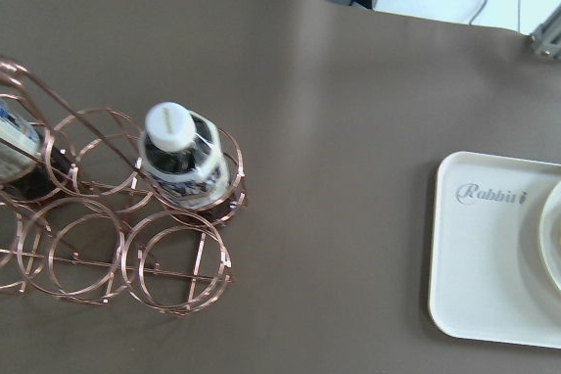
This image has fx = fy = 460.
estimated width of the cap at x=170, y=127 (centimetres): 3.1
